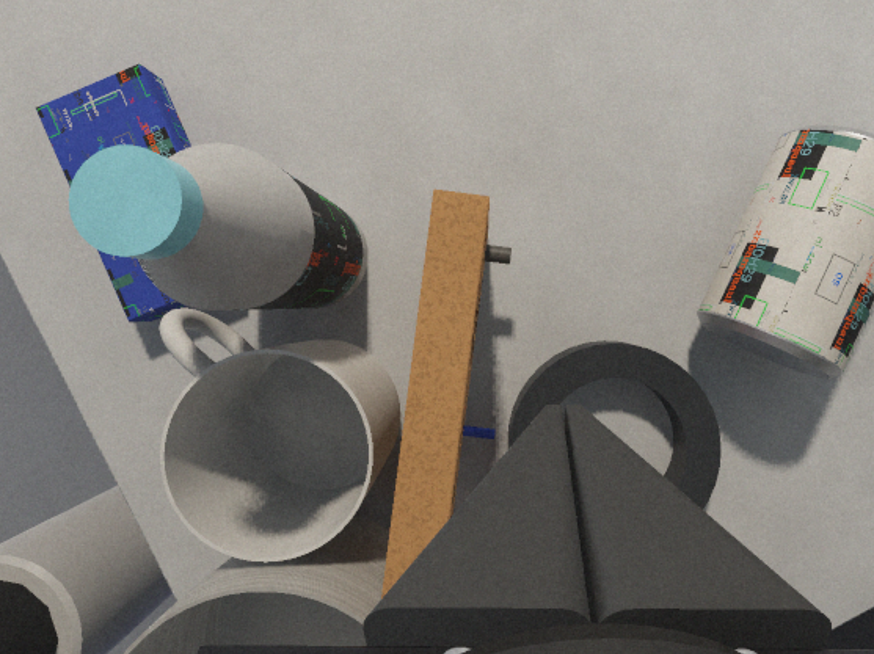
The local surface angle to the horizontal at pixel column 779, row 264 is 38°.
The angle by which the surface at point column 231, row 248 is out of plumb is 24°.
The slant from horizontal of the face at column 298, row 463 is 0°.
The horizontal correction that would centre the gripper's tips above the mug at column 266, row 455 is 113 mm.
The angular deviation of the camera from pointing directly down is 5°.
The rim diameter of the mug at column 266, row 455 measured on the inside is 84 mm.
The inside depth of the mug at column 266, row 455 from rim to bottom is 92 mm.
